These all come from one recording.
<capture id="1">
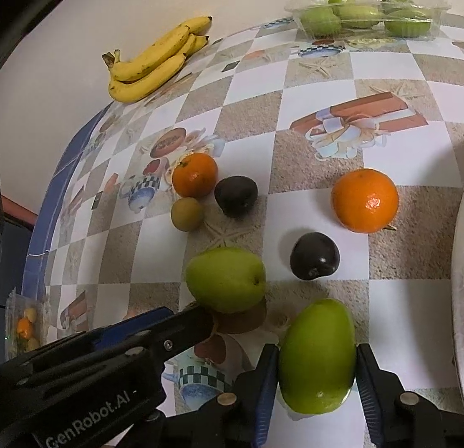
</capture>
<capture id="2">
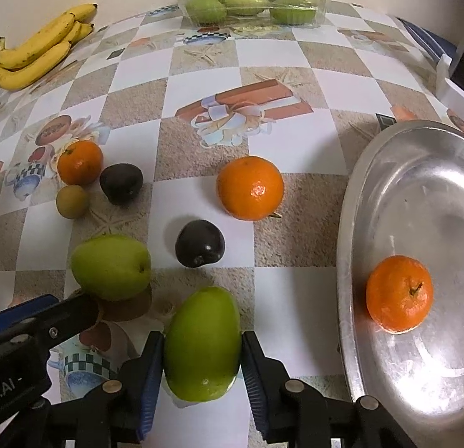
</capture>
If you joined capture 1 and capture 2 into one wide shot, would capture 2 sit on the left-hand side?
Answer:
no
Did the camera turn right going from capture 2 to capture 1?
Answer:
no
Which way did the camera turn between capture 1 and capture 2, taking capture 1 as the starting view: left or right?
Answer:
right
